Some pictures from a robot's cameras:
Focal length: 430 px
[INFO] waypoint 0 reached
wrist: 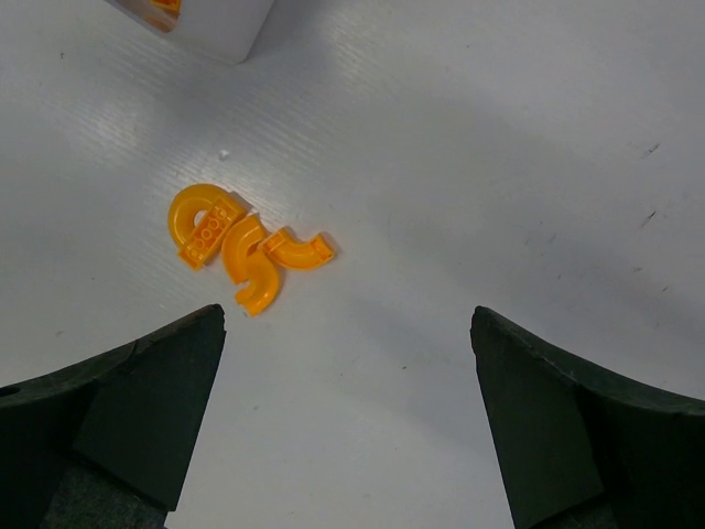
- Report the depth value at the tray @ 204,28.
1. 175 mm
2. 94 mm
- 1.
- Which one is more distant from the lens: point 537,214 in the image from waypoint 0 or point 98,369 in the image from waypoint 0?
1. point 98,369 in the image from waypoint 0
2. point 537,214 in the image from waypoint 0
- 2.
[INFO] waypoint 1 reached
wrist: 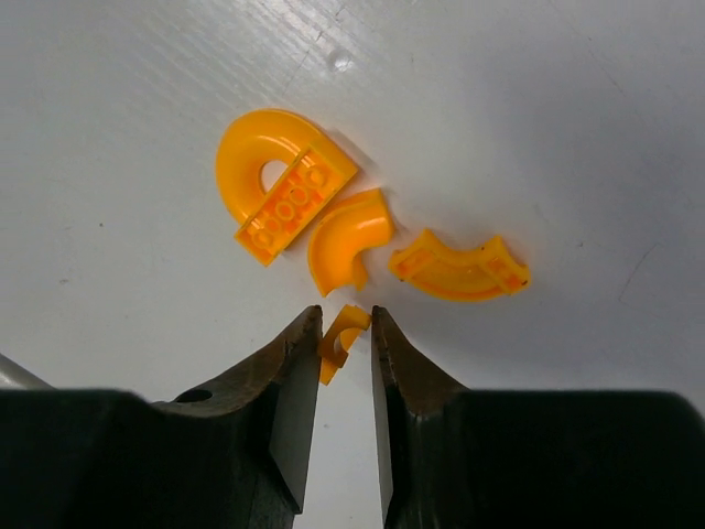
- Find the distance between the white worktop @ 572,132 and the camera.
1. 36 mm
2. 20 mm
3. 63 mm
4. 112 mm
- 4.
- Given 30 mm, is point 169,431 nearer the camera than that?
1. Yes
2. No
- 2.
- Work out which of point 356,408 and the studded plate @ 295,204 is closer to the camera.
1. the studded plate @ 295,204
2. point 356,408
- 1.
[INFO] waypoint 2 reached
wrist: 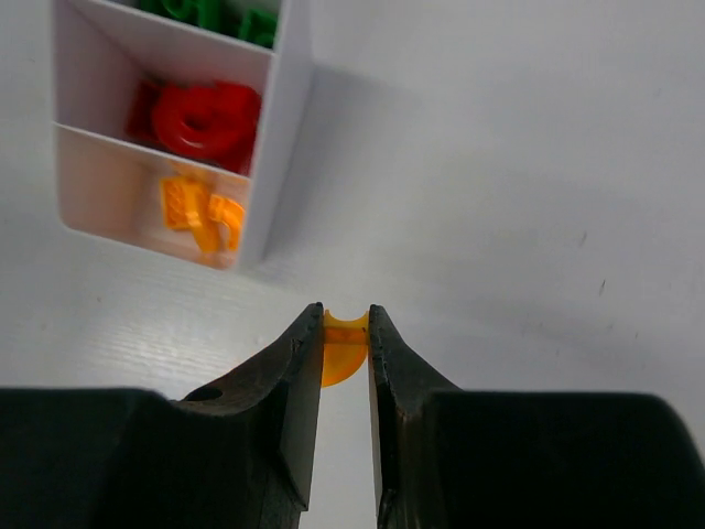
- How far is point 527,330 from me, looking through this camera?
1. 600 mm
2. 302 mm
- 2.
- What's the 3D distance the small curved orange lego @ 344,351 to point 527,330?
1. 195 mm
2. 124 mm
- 1.
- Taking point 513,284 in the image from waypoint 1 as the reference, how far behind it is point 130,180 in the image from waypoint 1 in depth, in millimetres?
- 25 mm
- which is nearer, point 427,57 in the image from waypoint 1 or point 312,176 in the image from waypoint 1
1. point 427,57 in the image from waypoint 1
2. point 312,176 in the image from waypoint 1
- 1.
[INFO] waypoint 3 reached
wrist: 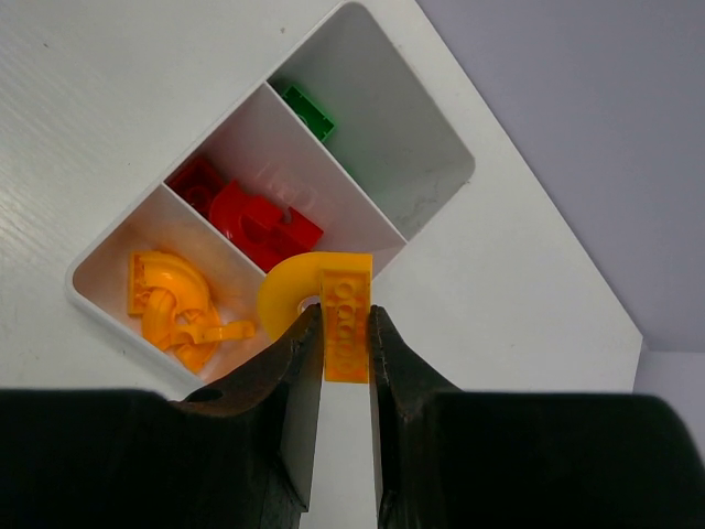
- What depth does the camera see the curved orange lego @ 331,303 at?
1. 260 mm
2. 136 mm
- 2.
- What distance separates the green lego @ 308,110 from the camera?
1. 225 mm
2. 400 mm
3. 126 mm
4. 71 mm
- 1.
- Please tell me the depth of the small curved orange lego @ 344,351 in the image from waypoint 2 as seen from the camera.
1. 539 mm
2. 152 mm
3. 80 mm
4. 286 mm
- 2.
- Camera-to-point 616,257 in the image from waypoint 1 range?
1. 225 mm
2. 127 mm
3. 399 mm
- 2.
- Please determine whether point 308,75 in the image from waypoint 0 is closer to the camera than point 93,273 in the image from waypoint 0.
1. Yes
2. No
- 1.
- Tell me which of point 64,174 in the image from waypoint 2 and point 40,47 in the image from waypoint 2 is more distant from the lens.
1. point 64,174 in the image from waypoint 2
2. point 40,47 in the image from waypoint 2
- 2.
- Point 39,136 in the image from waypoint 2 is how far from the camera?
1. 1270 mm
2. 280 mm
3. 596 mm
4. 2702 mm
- 2.
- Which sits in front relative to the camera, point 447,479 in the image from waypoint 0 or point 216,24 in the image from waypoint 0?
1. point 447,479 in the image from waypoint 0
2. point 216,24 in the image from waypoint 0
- 2.
